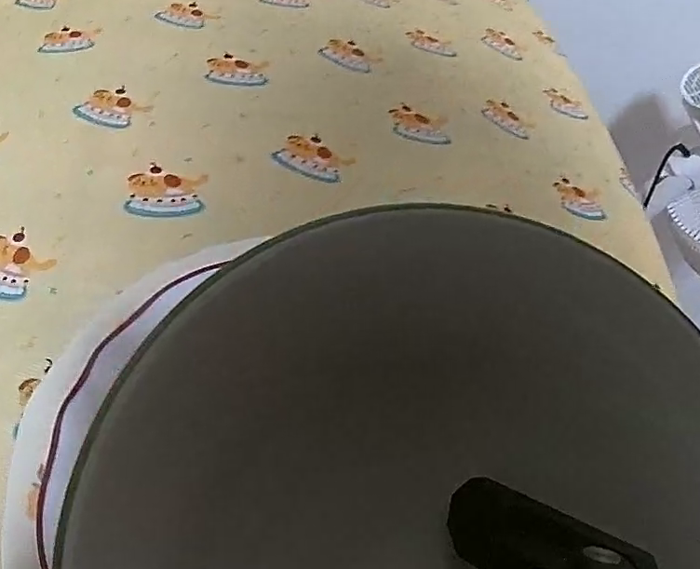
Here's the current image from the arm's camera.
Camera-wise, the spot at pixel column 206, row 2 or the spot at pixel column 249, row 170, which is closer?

The spot at pixel column 249, row 170.

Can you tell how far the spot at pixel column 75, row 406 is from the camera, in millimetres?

145 mm.

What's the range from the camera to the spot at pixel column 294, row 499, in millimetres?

97 mm.

